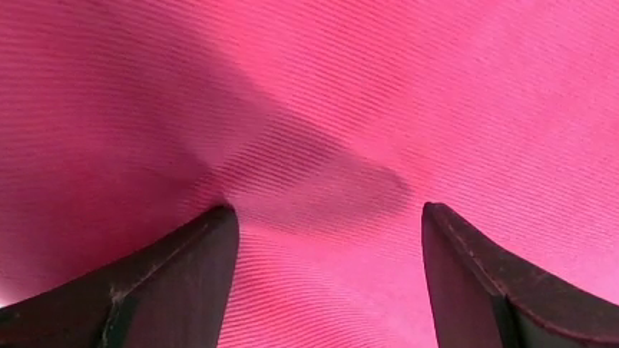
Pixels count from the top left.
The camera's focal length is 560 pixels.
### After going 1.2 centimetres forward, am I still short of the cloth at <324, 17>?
yes

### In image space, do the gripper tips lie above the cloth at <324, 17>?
no

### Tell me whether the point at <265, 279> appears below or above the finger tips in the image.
below

